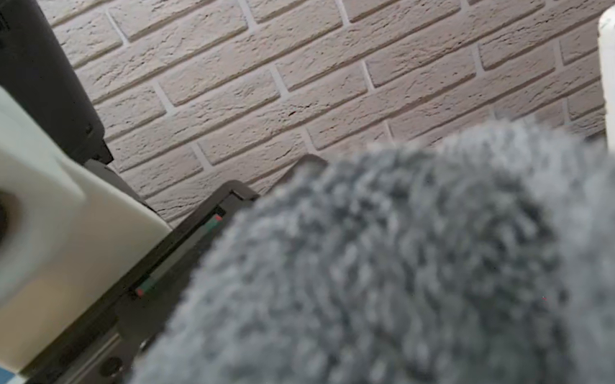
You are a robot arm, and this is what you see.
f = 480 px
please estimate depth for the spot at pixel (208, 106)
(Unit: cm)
~74.6 centimeters.
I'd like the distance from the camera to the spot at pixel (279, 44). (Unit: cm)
~70.5 centimeters.
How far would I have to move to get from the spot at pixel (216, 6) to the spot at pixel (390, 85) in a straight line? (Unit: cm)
~26.2 centimeters.
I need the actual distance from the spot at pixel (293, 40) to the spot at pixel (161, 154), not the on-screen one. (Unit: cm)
~26.0 centimeters.
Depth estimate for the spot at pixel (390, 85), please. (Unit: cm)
~73.2 centimeters.
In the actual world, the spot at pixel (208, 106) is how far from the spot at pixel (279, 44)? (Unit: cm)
~13.5 centimeters.
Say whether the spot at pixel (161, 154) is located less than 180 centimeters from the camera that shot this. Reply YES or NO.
YES.
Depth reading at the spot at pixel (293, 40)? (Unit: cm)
~70.3 centimeters.
